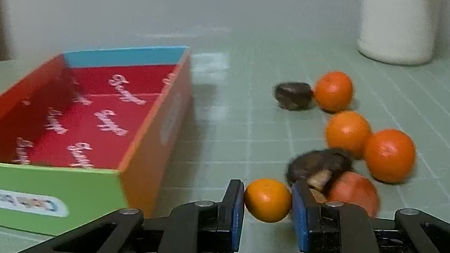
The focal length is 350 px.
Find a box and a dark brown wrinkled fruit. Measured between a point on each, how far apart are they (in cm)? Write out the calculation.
Box: pixel (75, 144), depth ≈ 28.0 cm
Dark brown wrinkled fruit: pixel (292, 94), depth ≈ 34.0 cm
Gap in the image plane ≈ 20.6 cm
Depth gap = 34.0 - 28.0 = 6.0 cm
Straight-line distance = √(gap in the image plane² + depth gap²) = √(20.6² + 6.0²) = 21.5 cm
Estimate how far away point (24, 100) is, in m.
0.28
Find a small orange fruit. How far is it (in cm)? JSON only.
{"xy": [389, 153], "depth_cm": 22.7}
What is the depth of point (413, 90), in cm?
40.0
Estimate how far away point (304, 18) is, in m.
0.58
